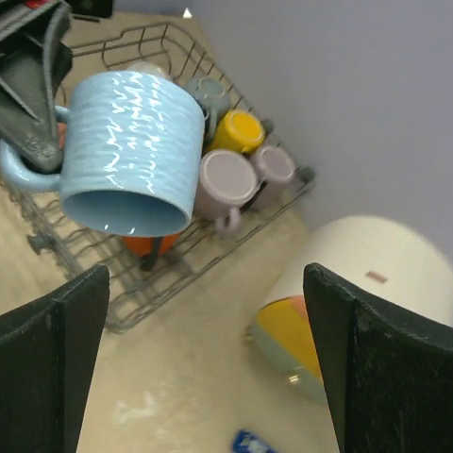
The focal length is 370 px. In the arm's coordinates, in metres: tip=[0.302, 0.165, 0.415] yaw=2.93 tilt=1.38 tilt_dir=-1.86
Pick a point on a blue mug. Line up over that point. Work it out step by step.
Blue mug: at (126, 156)
Spot straight below the gripper: (98, 373)
Gap right in the picture: about -0.031 m, after correcting for the viewing angle (in raw pixels, the point is right of the landing spot)
Gap up in the picture: about 0.087 m
Picture right, in the arm's axes = (cos(yaw), sin(yaw)) = (cos(2.93), sin(2.93)) = (-0.978, 0.210)
Picture up, in the arm's axes = (-sin(yaw), cos(yaw)) = (-0.210, -0.978)
Move = gap right * picture right + gap up * picture up = -0.031 * (-0.978, 0.210) + 0.087 * (-0.210, -0.978) = (0.012, -0.092) m
Goal = tip + move = (0.302, 0.165) + (0.012, -0.092) = (0.314, 0.073) m
Length of the move = sqrt(0.012^2 + (-0.092)^2) = 0.093 m
Lined up to begin with (within 0.02 m)? 0.093 >= 0.02, so no
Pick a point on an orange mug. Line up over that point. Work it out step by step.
Orange mug: at (148, 244)
Spot straight below the gripper: (98, 373)
Gap right in the picture: about 0.043 m
Gap up in the picture: about 0.172 m
Picture right, in the arm's axes = (cos(yaw), sin(yaw)) = (cos(2.93), sin(2.93)) = (-0.978, 0.210)
Picture up, in the arm's axes = (-sin(yaw), cos(yaw)) = (-0.210, -0.978)
Move = gap right * picture right + gap up * picture up = 0.043 * (-0.978, 0.210) + 0.172 * (-0.210, -0.978) = (-0.078, -0.159) m
Goal = tip + move = (0.302, 0.165) + (-0.078, -0.159) = (0.224, 0.006) m
Length of the move = sqrt((-0.078)^2 + (-0.159)^2) = 0.177 m
Lined up to begin with (within 0.02 m)? 0.177 >= 0.02, so no
